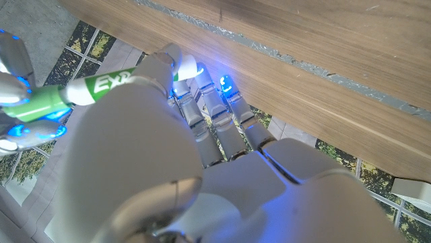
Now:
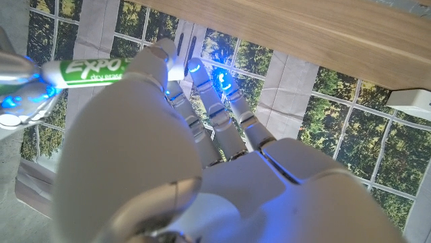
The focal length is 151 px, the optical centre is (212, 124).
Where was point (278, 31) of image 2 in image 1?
[276, 101]
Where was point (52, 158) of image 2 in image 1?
[23, 184]
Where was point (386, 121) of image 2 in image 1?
[394, 211]
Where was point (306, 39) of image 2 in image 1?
[303, 113]
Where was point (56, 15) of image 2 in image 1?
[85, 55]
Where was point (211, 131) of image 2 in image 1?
hidden
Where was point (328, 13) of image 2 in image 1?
[322, 95]
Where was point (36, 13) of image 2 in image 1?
[69, 50]
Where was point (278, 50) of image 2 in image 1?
[276, 117]
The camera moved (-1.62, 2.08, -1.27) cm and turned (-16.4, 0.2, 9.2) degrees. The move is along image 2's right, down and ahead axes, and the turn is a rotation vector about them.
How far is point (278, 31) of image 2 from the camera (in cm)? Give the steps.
Same point in image 1: (276, 101)
Lens distortion: small, but non-square pixels can throw off triangulation
Depth by eye ≈ 37.8 cm
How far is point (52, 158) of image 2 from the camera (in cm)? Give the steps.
Same point in image 1: (23, 184)
Lens distortion: small, but non-square pixels can throw off triangulation
Depth by eye ≈ 63.3 cm
